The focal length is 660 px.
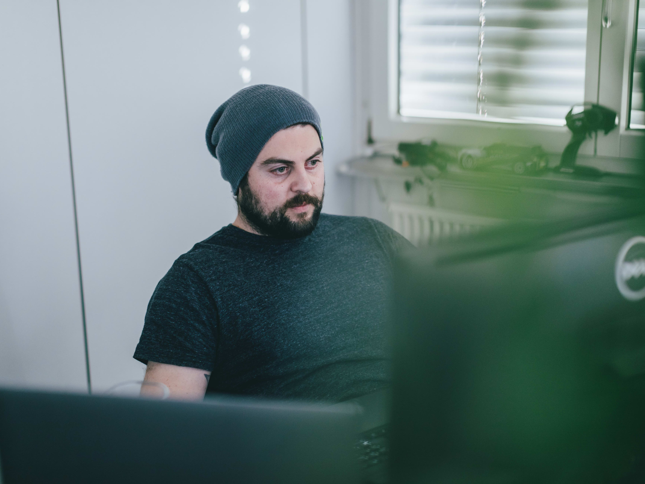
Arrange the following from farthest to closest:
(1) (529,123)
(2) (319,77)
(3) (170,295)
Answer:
1. (2) (319,77)
2. (3) (170,295)
3. (1) (529,123)

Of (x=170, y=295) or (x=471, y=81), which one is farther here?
(x=170, y=295)

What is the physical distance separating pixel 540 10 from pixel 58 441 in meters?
0.54

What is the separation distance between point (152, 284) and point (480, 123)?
1989mm

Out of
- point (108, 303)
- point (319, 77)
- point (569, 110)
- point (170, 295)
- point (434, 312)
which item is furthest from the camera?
point (319, 77)

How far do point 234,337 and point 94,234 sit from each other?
0.88 m

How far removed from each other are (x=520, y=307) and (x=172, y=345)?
37.5 inches

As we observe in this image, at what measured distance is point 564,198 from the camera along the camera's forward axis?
502mm

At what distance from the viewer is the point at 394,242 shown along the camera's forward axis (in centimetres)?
159

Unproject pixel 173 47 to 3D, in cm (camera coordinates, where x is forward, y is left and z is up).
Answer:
(209, 48, 62)

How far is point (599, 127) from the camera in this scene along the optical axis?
2.26ft

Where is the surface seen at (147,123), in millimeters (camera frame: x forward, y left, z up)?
(2066, 550, 372)

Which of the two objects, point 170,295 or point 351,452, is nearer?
point 351,452

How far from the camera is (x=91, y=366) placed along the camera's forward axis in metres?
2.04

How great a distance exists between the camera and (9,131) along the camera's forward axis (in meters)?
1.82

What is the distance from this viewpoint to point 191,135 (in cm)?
217

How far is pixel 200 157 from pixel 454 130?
6.29ft

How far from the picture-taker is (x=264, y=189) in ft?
4.81

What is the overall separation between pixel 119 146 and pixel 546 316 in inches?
71.3

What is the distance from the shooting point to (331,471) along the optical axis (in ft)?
1.68

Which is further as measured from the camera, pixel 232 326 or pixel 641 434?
pixel 232 326

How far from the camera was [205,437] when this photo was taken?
21.8 inches

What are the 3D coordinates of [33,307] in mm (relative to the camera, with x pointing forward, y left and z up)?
(1900, 834, -188)
